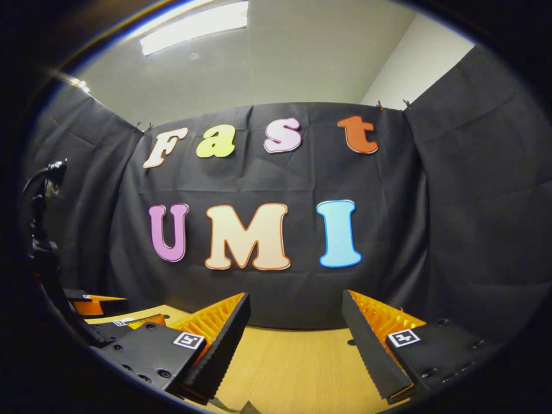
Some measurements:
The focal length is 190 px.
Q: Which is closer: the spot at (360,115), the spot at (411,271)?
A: spot at (411,271)
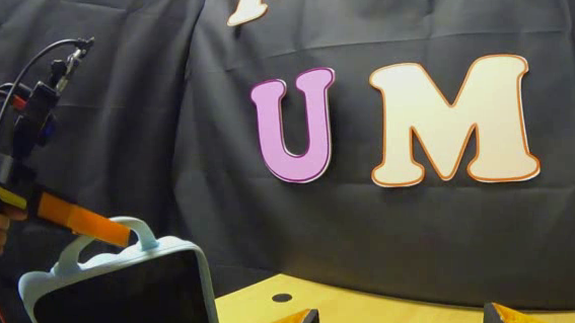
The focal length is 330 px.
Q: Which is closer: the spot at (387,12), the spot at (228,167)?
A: spot at (387,12)
